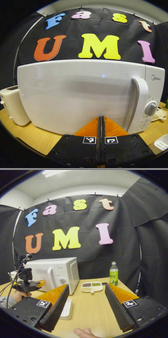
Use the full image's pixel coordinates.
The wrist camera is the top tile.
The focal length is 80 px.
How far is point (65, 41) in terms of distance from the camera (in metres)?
0.553

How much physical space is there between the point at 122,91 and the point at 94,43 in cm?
58.3

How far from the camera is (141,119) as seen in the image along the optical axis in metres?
0.134

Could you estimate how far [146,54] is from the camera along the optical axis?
48.2 cm

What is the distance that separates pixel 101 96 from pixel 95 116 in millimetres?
55

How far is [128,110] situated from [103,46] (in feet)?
1.952

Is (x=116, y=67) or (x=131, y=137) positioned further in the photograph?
(x=116, y=67)

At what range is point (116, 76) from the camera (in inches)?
4.94

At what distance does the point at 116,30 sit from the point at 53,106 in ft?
2.762

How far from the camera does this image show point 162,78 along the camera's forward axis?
0.108 metres

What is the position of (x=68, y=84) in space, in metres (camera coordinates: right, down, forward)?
(-0.029, 0.001, 0.141)

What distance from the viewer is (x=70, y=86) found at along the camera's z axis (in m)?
0.141

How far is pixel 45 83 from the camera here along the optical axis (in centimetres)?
14.8

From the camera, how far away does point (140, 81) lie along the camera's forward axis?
0.347 feet

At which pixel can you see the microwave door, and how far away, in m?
(75,93), 0.143 m

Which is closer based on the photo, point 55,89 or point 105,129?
point 105,129

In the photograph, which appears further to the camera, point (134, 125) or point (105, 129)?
point (134, 125)

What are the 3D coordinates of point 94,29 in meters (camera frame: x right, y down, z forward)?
(0.057, -0.602, 0.533)
